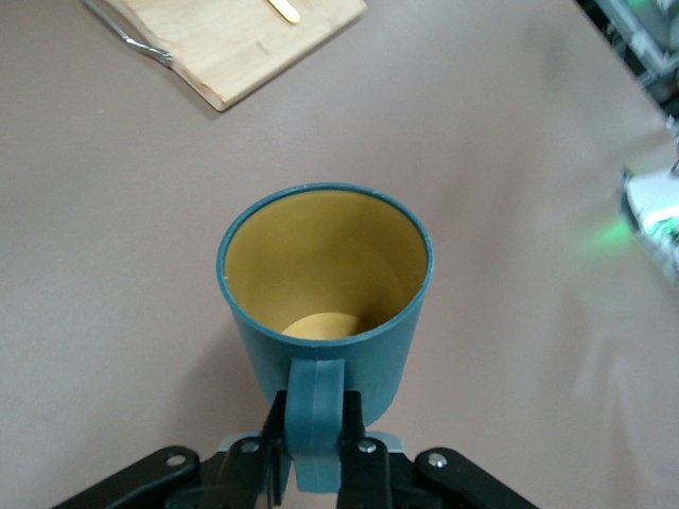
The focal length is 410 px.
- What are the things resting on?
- A plain beige-grey surface
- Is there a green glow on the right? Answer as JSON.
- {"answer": "yes"}
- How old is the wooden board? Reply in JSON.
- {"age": null, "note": "can't tell from the photo"}
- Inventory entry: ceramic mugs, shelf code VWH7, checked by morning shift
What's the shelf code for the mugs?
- The shelf code for the mugs is VWH7.
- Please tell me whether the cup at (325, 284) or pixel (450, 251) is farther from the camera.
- pixel (450, 251)
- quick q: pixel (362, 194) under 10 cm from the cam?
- no
